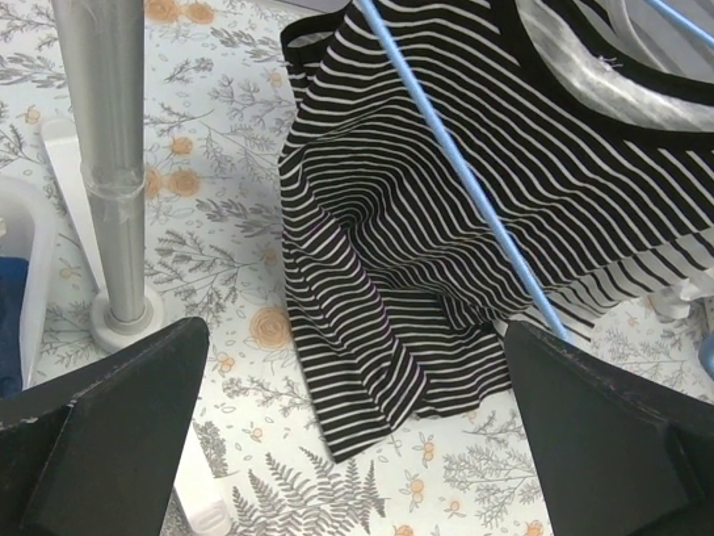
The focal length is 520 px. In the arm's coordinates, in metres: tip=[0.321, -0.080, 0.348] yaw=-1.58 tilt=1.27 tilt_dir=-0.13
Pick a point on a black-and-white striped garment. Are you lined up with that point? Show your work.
Black-and-white striped garment: at (616, 209)
Going straight down, the gripper lands at: (220, 420)
Error right in the picture: about 0.201 m
Error up in the picture: about 0.114 m
Picture right, in the arm's axes = (cos(yaw), sin(yaw)) = (cos(-1.58), sin(-1.58)) = (-0.009, -1.000)
Picture up, in the arm's axes = (-sin(yaw), cos(yaw)) = (1.000, -0.009)
Move = error right * picture right + error up * picture up = 0.201 * (-0.009, -1.000) + 0.114 * (1.000, -0.009) = (0.112, -0.202) m
Goal = tip + move = (0.321, -0.080) + (0.112, -0.202) = (0.433, -0.282) m
Distance to move = sqrt(0.112^2 + (-0.202)^2) = 0.231 m
Lined up (within 0.02 m)? 0.231 >= 0.02, so no
